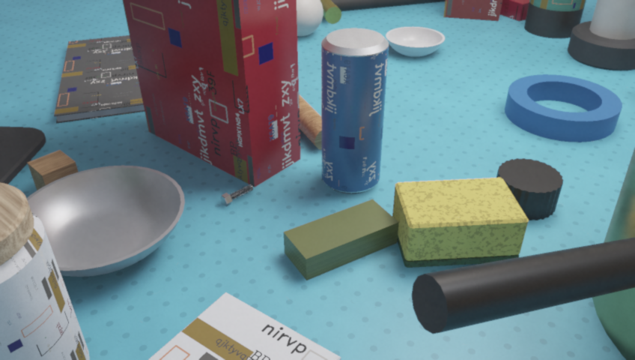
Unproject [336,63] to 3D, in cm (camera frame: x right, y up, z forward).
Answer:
(1.5, 8.9, 42.6)

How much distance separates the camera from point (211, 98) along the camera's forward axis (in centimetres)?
48.6

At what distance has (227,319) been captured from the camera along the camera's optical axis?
1.115 ft

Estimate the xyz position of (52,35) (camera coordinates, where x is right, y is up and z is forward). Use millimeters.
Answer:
(-397, 216, 835)

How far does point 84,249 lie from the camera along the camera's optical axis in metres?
0.429

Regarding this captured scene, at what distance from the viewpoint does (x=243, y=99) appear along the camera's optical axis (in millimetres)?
456

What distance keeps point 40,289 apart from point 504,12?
2.683 feet

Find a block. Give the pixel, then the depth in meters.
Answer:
(340, 238), 0.411 meters

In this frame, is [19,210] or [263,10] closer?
[19,210]

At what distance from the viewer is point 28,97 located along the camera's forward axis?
2.163ft

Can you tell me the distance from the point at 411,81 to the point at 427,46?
0.225 ft

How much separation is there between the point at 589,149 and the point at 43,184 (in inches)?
20.11

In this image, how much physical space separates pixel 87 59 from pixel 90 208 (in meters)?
0.341

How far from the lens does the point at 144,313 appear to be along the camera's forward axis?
0.381 meters

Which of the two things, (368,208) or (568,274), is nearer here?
(568,274)

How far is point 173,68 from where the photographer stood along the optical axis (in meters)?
0.505

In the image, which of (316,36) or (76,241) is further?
(316,36)

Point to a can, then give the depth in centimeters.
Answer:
[353,108], 44.2 centimeters

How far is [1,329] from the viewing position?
26.8cm
